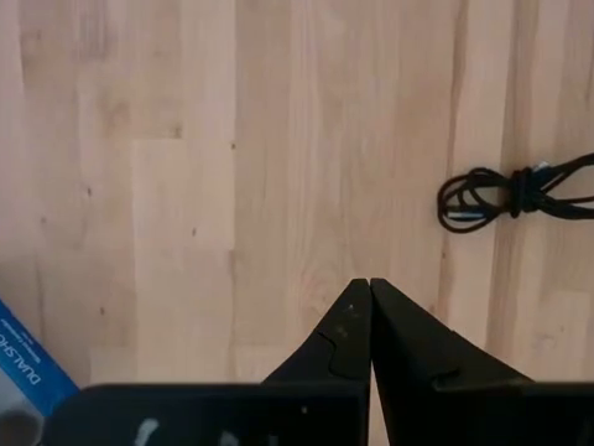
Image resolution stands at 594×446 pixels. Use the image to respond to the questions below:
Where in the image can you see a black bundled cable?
[541, 196]

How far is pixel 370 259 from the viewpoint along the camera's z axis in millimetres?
339

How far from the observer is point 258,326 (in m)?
0.353

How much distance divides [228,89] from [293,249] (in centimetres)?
14.6

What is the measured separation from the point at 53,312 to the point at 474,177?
38.3cm

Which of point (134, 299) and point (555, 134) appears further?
point (134, 299)

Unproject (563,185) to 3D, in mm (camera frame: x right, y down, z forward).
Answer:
(224, -32, 318)

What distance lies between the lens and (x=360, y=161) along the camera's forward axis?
33.6 cm

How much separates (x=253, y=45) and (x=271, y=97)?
0.150 feet

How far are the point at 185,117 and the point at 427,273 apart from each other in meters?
0.246

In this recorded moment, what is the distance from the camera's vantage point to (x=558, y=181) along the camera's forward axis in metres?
0.305

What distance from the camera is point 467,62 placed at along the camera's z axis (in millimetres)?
322

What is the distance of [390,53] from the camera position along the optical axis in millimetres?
328

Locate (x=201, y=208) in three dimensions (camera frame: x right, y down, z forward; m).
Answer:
(-0.081, -0.012, 0.352)

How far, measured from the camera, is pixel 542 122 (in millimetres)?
317

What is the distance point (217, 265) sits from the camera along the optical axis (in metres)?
0.354
